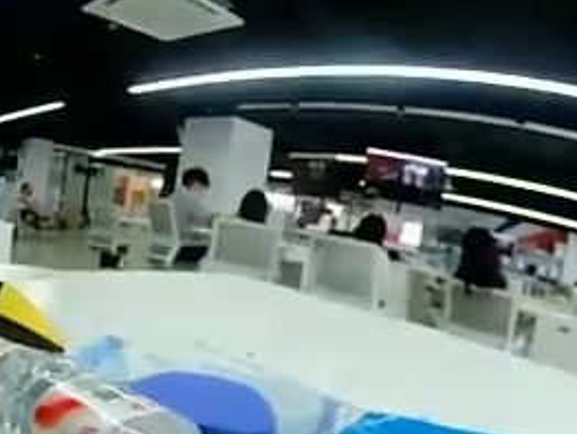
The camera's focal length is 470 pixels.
Is it the case that the point at [137, 333] lies farther from the camera than the point at [243, 159]?
A: No B: Yes
A

How far away from the viewer does the point at [34, 166] sit?
A: 15.7 feet B: 26.7 feet C: 5.5 feet D: 9.3 feet
A

What's the camera's distance to the point at [406, 254]?
A: 117.3 feet B: 24.4 feet C: 53.5 feet D: 11.1 feet
D

